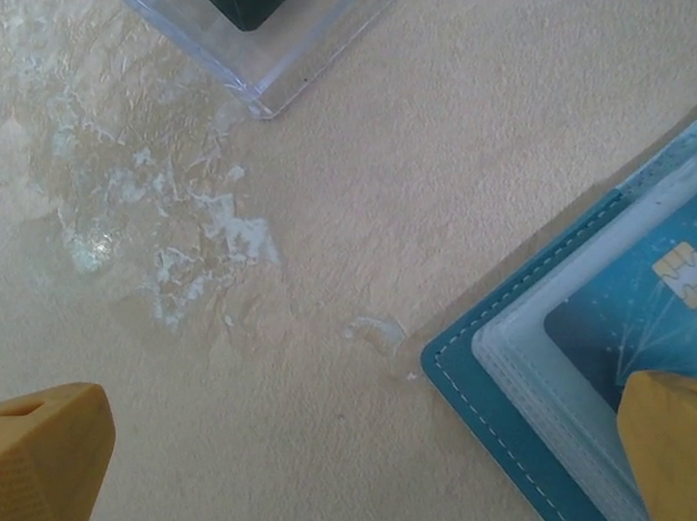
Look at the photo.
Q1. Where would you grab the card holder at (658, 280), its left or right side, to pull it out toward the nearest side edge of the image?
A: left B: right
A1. B

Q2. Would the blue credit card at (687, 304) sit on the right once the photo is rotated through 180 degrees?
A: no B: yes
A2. A

